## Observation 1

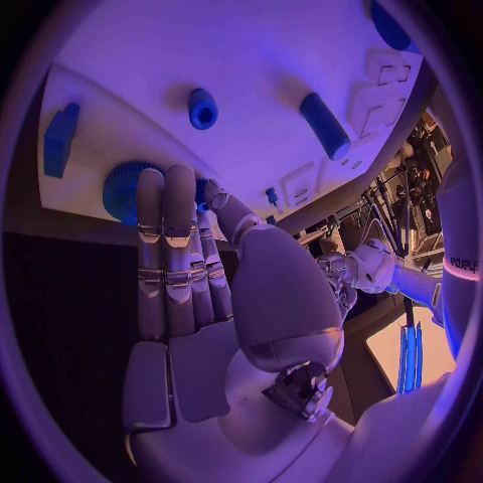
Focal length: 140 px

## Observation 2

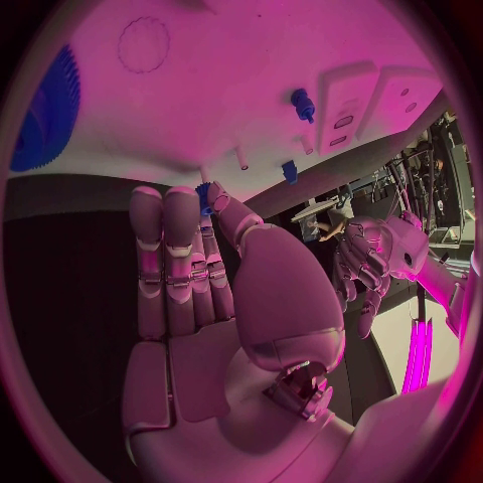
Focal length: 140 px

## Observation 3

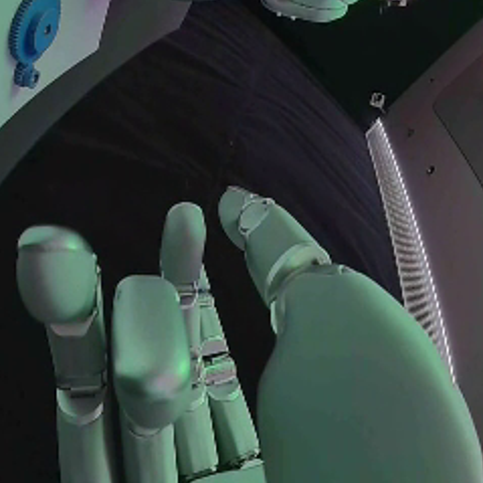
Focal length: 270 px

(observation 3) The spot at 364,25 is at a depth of 223.7 centimeters.
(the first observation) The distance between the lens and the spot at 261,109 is 6.8 centimeters.
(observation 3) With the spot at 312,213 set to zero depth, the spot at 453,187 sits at 20.6 centimeters.
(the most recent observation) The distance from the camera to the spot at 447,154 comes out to 166.4 centimeters.
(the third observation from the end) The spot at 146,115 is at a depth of 4.9 centimeters.
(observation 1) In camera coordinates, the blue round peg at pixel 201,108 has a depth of 4.4 centimeters.
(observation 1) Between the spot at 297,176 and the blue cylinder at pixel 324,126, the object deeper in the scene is the spot at 297,176.
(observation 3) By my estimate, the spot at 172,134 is 98.0 centimeters from the camera.
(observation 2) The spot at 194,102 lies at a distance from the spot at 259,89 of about 4.1 centimeters.
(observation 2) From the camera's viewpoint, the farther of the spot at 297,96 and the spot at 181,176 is the spot at 181,176.
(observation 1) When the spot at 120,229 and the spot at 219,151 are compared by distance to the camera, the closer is the spot at 219,151.
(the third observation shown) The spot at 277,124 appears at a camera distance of 152.9 centimeters.
